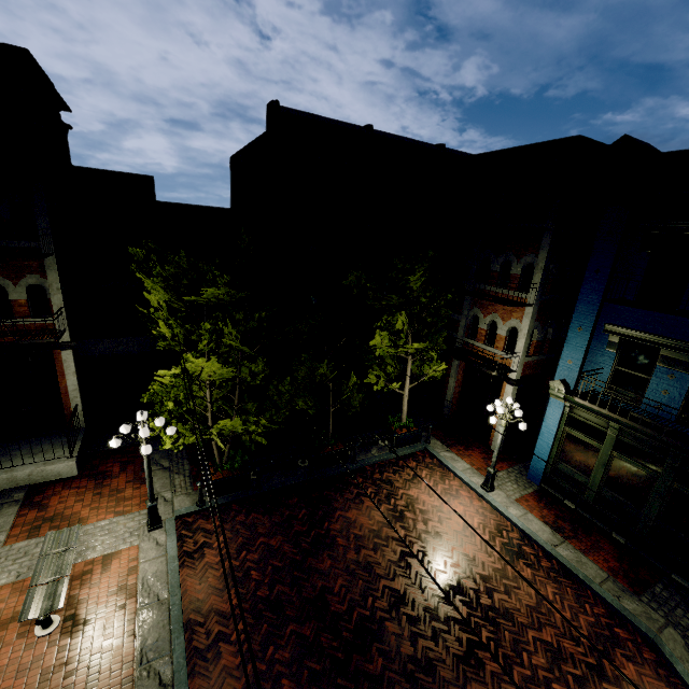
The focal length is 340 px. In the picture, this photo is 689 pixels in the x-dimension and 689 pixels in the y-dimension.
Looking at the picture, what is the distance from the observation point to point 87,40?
7644 centimetres

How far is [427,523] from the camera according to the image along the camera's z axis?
11.0 metres

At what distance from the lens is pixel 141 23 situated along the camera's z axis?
262ft

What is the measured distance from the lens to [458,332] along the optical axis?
16.2 metres

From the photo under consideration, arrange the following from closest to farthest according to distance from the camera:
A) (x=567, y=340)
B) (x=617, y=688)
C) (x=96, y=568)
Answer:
(x=617, y=688), (x=96, y=568), (x=567, y=340)

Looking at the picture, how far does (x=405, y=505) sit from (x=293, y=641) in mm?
5268

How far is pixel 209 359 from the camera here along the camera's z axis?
9766mm

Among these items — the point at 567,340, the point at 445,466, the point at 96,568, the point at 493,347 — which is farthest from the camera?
the point at 493,347

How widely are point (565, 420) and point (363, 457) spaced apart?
7390 mm

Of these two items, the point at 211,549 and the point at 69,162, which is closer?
the point at 211,549

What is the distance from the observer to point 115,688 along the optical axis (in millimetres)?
6477

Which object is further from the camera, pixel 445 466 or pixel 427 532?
pixel 445 466

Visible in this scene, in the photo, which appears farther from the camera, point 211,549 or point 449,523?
point 449,523

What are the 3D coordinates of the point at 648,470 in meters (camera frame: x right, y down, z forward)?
(8.86, 3.69, 10.04)

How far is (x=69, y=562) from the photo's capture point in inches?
318

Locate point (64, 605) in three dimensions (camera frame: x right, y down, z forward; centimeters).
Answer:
(-632, 588, 776)

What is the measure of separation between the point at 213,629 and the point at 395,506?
6.10 meters

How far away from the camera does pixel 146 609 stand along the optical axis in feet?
25.5

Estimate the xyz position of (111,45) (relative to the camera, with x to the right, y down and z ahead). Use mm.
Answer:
(-53491, -68562, 79062)

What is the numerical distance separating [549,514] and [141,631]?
12032mm

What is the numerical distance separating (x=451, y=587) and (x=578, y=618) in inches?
120

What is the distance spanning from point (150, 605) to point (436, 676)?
6.46 meters

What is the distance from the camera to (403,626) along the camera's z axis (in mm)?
8016
